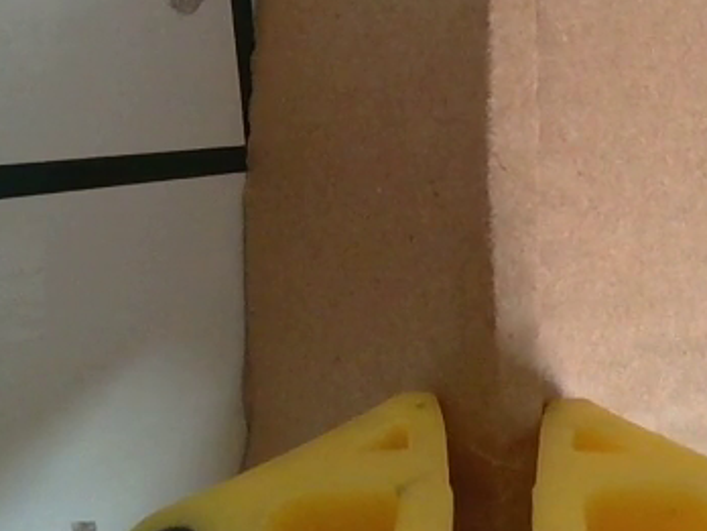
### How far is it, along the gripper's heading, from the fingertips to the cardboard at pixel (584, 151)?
2.5 centimeters.

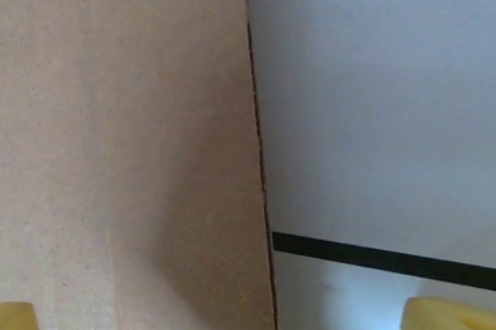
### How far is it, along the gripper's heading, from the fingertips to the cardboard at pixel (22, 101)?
6.8 centimeters.

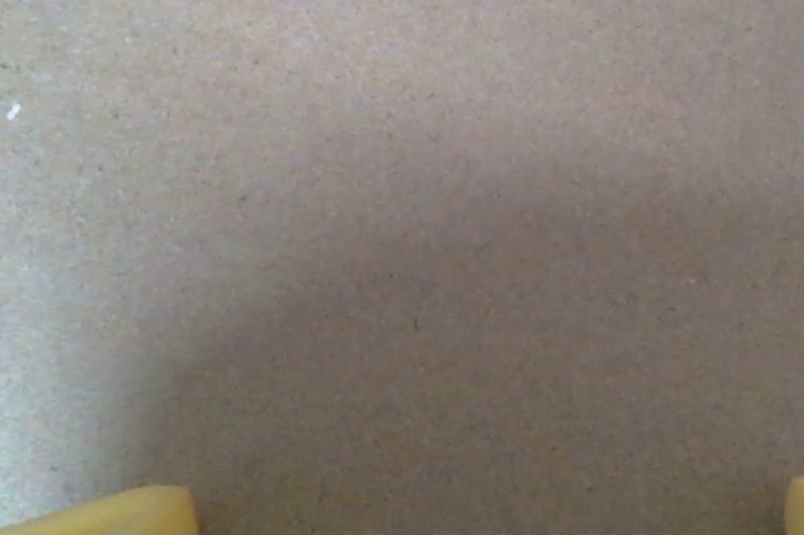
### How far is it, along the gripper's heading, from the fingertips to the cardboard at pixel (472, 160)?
2.7 centimeters.

